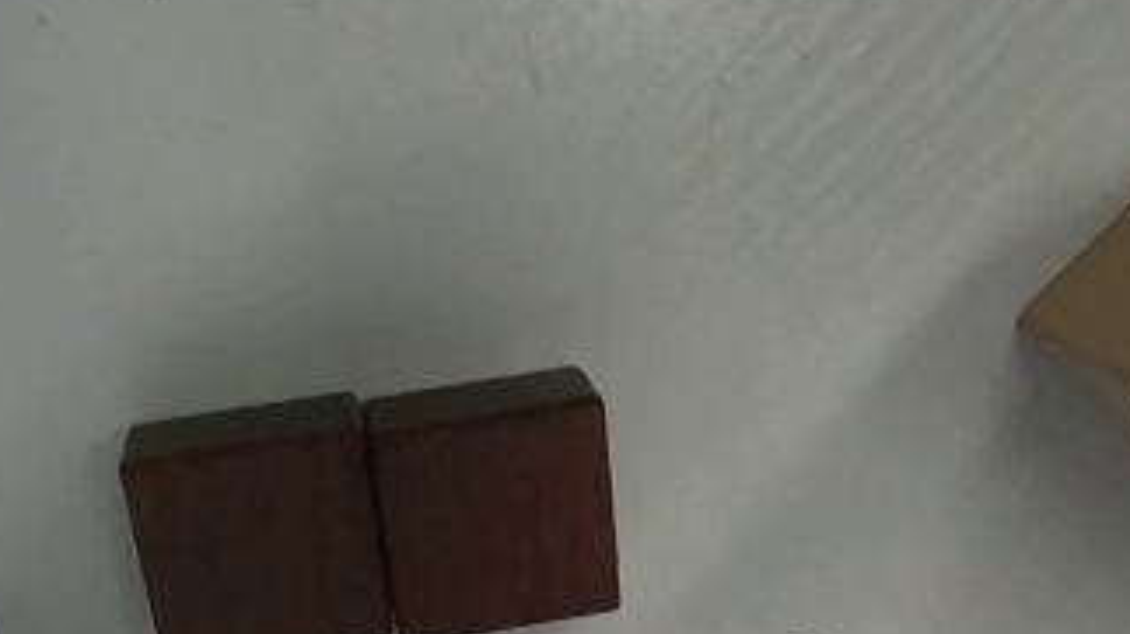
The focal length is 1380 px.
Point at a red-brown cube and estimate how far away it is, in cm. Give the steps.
Position in the image: (491, 474)
Opposite edges: (478, 382), (517, 624)
Span in the image = √((517 - 478)² + (624 - 382)²) = 245 px
Physical span ≈ 3.1 cm
Distance = focal length × physical span / span in the image = 1380 × 3.1 / 245 = 17.5 cm
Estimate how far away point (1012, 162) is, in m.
0.174
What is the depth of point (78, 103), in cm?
16.0
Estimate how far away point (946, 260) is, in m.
0.178
